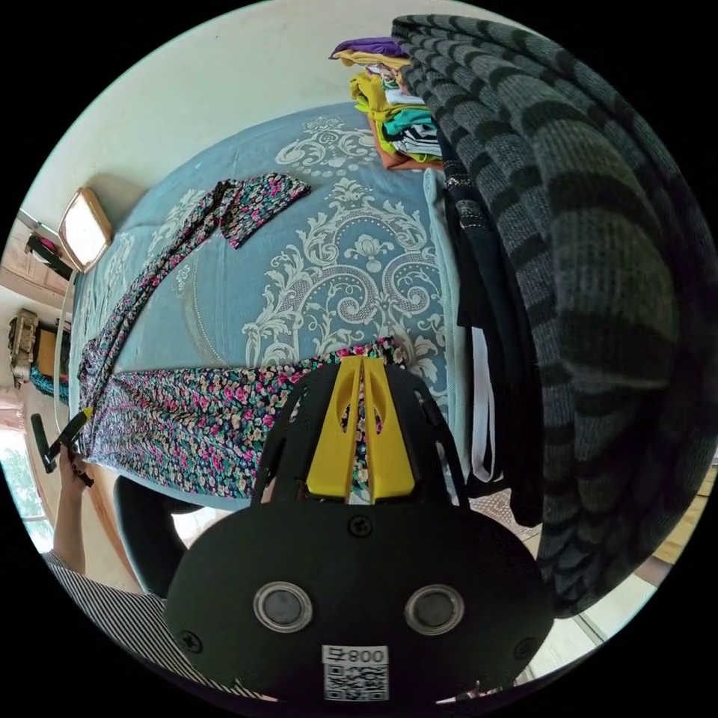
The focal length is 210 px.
Measured from the camera, the spot at (204, 323) is 242 millimetres away.
The direct distance between the spot at (366, 349) and the spot at (399, 279) works out to 89 millimetres.
The scene depth at the spot at (366, 349) is 214 millimetres.
From the viewpoint of this photo, the spot at (351, 281) is 227 millimetres away.
Between the spot at (466, 261) and the spot at (399, 279), the one lying at greater depth is the spot at (399, 279).
The distance from the camera to the spot at (366, 308) is 222 millimetres.
The range from the camera to the spot at (384, 300) is 222 millimetres.
